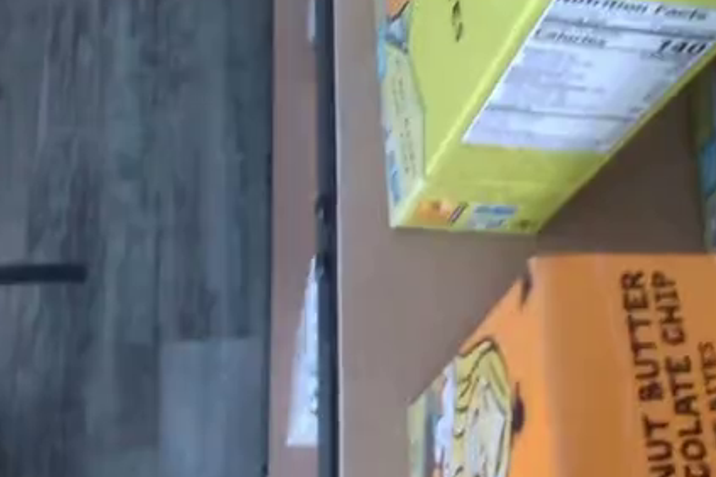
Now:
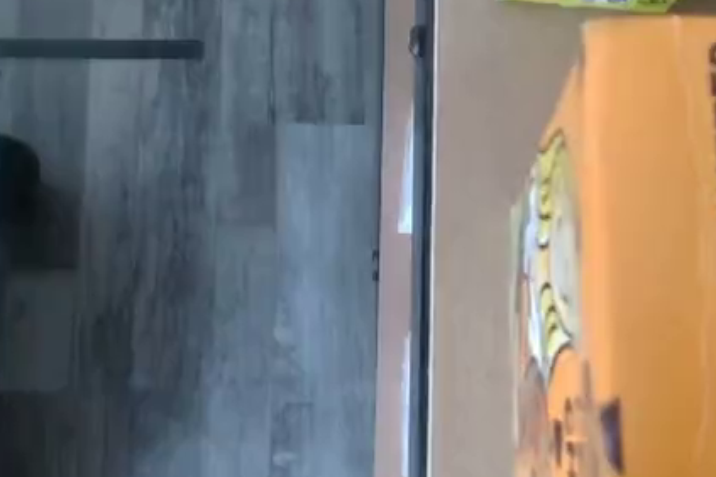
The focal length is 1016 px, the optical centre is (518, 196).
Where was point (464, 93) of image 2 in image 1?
[366, 309]
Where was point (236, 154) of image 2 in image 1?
[118, 376]
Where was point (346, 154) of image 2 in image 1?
[232, 369]
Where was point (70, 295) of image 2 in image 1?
out of view
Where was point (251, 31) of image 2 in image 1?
[136, 252]
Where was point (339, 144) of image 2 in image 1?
[225, 360]
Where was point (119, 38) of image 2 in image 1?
[0, 264]
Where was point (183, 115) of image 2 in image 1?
[64, 339]
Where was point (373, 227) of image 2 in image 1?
[260, 442]
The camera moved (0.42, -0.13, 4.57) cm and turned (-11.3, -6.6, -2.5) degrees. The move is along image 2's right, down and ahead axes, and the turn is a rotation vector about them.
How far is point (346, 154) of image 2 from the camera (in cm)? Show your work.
In image 1: (232, 369)
Lens distortion: small
With the camera's turn undone = (232, 369) rotated by (11.3, 6.6, 2.5) degrees = (355, 155)
Shift in x = 355 - 346 = 9 px, too small to triangulate
Depth ≈ 98.3 cm
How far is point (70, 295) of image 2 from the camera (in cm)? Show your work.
In image 1: out of view, so can't triangulate
Depth ≈ 92.9 cm
